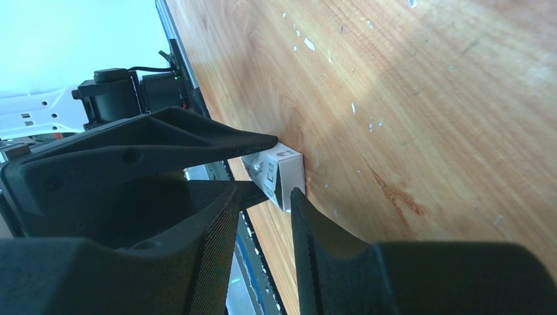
What's the camera depth reading for the spot at pixel (x=422, y=31)?
About 3 inches.
Please determine how far apart the spot at pixel (x=419, y=197) and the spot at pixel (x=332, y=97) are.
About 2 inches.
Estimate, in the real 3D scene, the distance from the spot at pixel (x=422, y=31) to the spot at pixel (x=132, y=102).
About 17 inches.
depth of the spot at pixel (x=83, y=158)
About 5 inches.
At what distance from the camera does the spot at pixel (x=419, y=197) appear?
About 3 inches.
